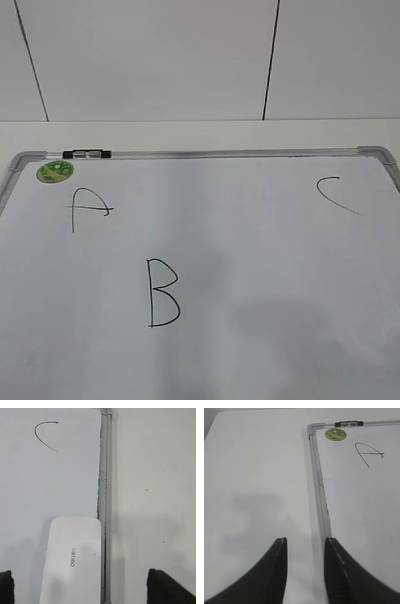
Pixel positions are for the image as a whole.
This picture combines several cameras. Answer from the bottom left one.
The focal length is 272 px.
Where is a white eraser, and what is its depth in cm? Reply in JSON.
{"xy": [71, 569], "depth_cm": 29.1}
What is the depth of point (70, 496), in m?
0.392
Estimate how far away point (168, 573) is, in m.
0.336
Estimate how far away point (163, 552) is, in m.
0.353
